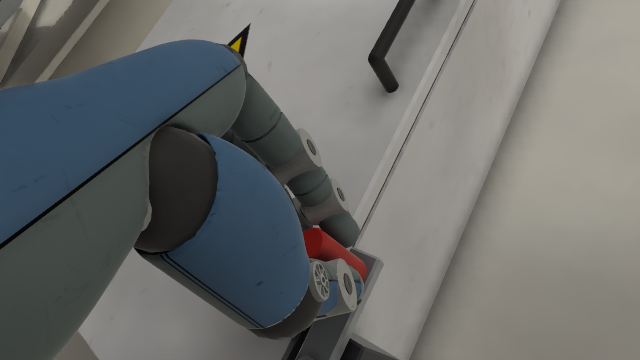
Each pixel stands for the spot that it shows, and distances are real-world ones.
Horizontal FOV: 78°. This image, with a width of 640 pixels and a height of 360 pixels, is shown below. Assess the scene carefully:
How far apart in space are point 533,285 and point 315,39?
38.9 cm

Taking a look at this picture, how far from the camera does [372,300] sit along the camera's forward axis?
0.385 meters

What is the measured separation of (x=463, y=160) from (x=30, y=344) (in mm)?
464

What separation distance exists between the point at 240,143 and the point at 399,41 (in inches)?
9.66

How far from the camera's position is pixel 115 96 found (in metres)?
0.105

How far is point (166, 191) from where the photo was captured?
0.350ft

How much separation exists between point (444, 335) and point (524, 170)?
239 mm

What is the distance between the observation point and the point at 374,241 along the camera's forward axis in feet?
1.194

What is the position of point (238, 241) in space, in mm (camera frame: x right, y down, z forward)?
(-25, 19, 123)

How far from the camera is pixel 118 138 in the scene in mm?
97

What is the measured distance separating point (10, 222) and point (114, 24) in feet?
4.742

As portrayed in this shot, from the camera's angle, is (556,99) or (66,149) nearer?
(66,149)

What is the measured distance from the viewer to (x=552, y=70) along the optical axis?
57.6 centimetres

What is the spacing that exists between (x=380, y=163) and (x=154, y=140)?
25.7cm

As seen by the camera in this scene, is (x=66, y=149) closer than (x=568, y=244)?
Yes

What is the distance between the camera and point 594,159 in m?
0.488

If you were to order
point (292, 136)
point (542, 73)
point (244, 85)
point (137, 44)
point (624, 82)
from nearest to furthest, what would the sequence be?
point (244, 85) < point (292, 136) < point (624, 82) < point (542, 73) < point (137, 44)

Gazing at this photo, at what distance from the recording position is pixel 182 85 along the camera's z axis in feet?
0.432

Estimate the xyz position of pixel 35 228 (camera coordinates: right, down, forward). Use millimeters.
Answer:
(-52, 9, 73)

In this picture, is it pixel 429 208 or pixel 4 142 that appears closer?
pixel 4 142

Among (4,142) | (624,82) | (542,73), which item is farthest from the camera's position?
(542,73)

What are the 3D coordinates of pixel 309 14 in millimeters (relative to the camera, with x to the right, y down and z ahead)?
(-14, -220, 527)

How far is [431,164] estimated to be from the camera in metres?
0.416
